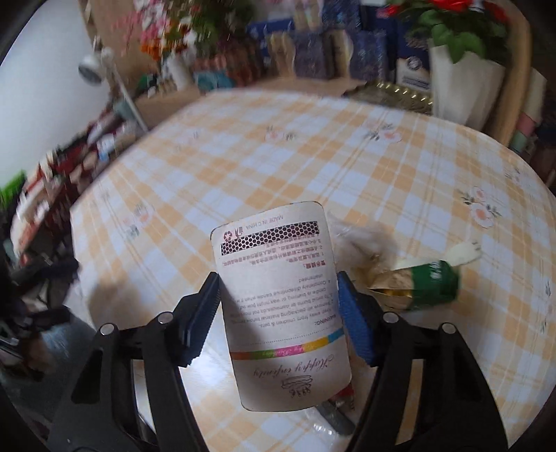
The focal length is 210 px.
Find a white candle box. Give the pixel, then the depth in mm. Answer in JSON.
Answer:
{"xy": [283, 306], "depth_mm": 98}

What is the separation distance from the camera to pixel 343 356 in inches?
3.80

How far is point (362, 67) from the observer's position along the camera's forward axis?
0.47 metres

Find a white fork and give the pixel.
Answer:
[464, 253]

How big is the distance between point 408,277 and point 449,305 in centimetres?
6.3

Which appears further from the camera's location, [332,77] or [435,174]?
[332,77]

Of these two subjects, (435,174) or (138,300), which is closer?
(138,300)

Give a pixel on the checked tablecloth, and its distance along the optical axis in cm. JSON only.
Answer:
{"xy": [243, 156], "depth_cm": 29.4}

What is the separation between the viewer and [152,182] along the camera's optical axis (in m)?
0.31

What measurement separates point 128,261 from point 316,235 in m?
0.24

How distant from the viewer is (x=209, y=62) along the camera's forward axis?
0.52 meters

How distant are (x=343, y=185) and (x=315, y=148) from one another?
0.259ft

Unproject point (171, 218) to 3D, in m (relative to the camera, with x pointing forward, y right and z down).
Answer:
(0.246, -0.134, -0.006)

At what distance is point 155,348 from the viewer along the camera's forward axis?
0.05 metres

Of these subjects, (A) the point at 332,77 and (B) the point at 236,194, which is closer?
(B) the point at 236,194

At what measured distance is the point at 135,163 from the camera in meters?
0.38

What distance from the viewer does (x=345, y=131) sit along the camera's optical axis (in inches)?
11.41

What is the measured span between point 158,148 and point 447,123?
580 millimetres

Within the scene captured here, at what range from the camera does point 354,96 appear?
0.42 m

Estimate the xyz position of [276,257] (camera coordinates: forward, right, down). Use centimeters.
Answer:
(10.4, -0.1, 1.7)
